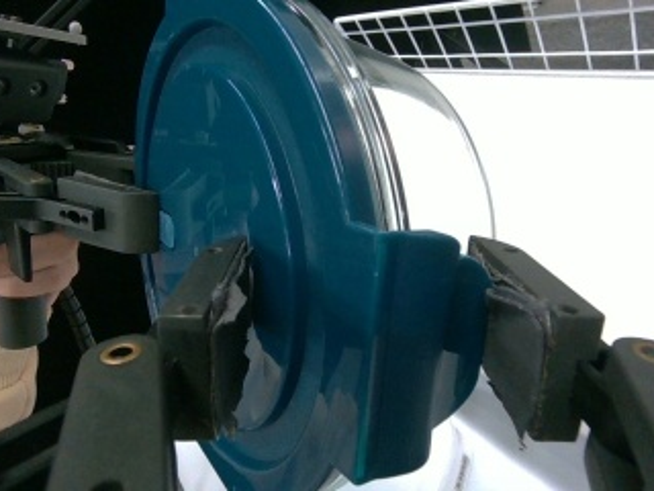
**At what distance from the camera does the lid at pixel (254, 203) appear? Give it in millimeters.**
About 96 millimeters.

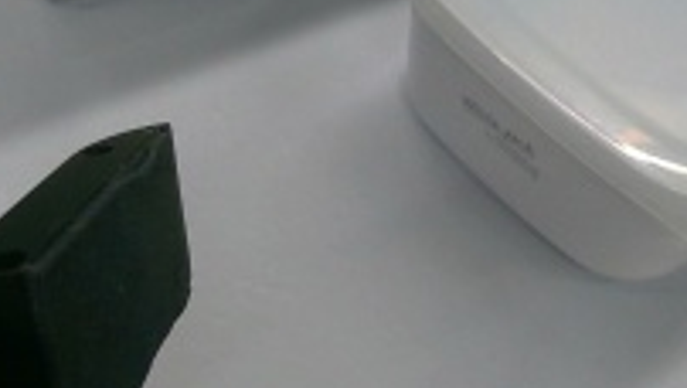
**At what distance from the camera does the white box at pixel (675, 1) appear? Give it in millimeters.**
About 177 millimeters.

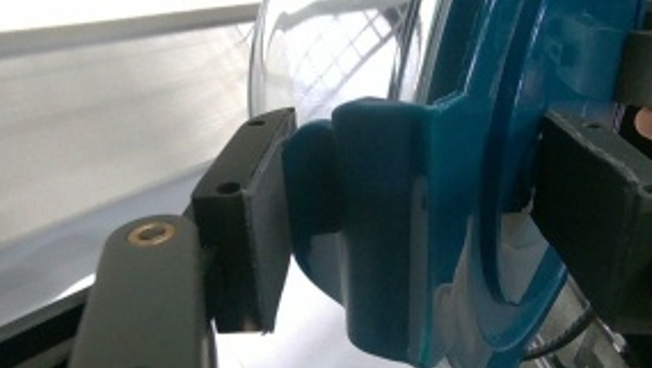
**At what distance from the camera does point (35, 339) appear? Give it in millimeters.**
About 76 millimeters.

